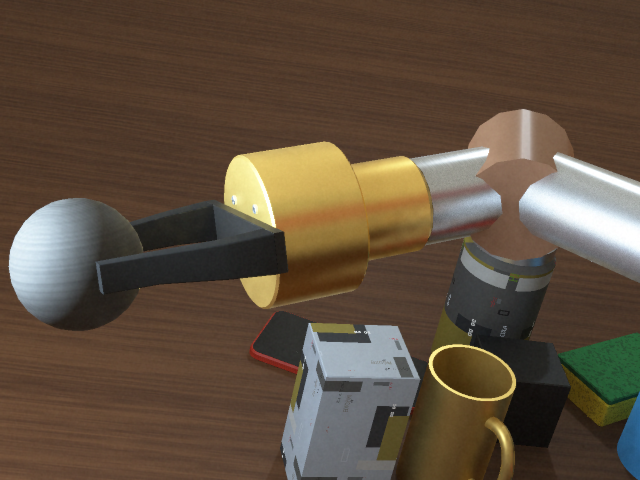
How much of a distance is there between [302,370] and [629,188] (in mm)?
352

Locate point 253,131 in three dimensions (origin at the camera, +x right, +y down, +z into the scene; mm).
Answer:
(-81, -133, 1413)

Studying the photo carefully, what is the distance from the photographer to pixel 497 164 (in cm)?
63.0

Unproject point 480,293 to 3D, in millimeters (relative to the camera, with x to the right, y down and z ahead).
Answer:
(139, 46, 1000)

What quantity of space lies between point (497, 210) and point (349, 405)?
0.247 meters

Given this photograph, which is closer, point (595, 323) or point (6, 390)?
point (6, 390)

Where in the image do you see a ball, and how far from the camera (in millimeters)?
(69, 263), 547 millimeters

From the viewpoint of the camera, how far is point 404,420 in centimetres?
85.2

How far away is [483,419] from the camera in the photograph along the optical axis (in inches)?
33.88

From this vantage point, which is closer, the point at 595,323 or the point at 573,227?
the point at 573,227

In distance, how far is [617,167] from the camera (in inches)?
60.24

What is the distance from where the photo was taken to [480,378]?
0.916m

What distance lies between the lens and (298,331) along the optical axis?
1059 millimetres

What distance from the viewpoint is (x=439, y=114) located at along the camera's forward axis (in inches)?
61.67

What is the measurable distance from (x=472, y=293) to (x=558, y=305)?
22.9cm

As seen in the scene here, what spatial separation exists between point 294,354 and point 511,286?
0.659 ft

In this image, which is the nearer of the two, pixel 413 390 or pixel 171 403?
pixel 413 390

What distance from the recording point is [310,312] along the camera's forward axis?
3.621ft
